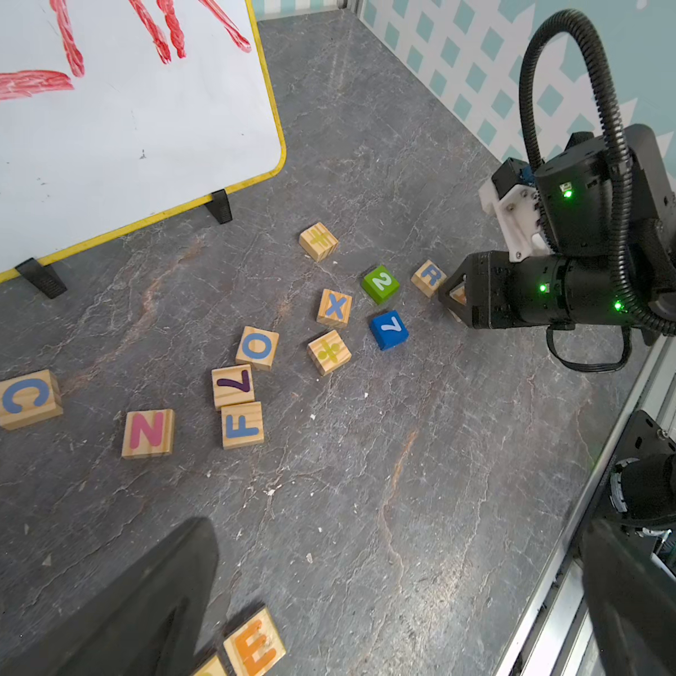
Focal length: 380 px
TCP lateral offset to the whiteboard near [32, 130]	Left 10.0 in
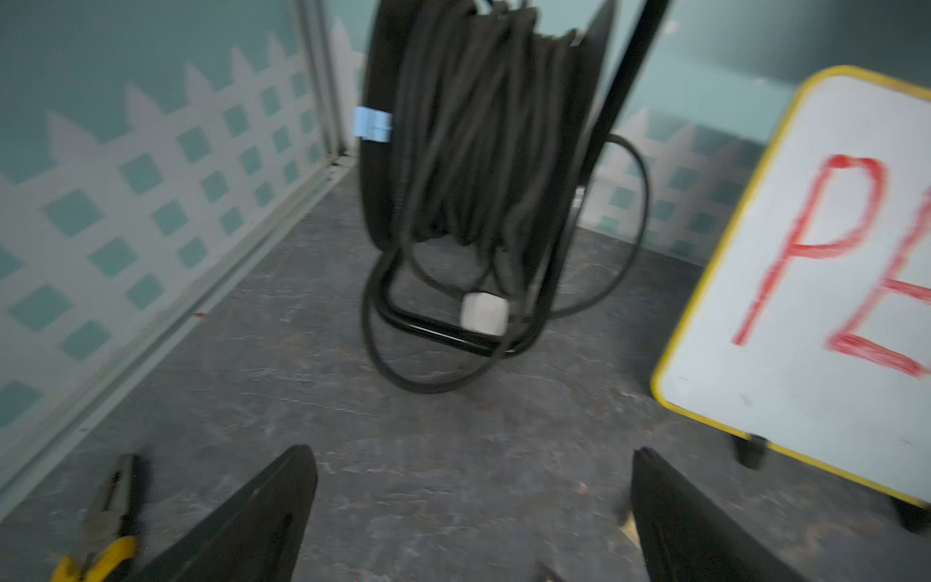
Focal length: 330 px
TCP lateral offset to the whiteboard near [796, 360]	Right 11.2 in
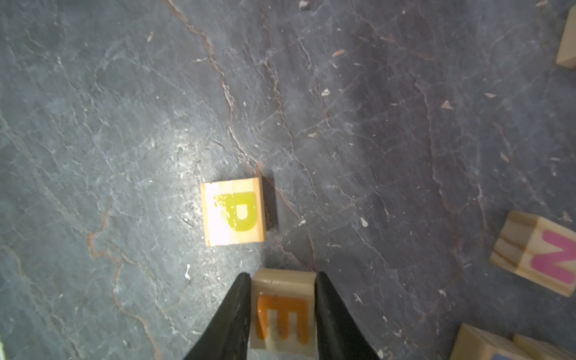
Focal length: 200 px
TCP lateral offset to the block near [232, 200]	Left 1.0 in
